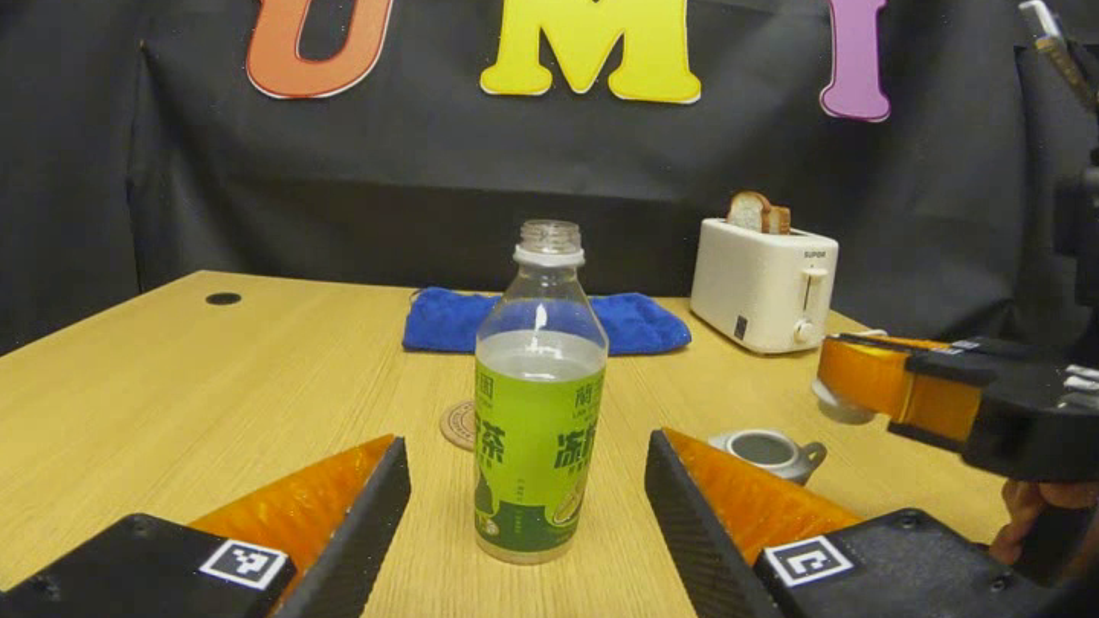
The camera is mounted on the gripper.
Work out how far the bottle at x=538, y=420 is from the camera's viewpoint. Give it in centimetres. 17.5 centimetres.
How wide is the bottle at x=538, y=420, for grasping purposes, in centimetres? 4.9 centimetres.
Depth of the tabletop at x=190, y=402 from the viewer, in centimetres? 31.4 centimetres.
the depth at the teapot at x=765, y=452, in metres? 0.217 metres.
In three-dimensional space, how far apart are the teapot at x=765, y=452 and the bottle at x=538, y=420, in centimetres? 14.0 centimetres.
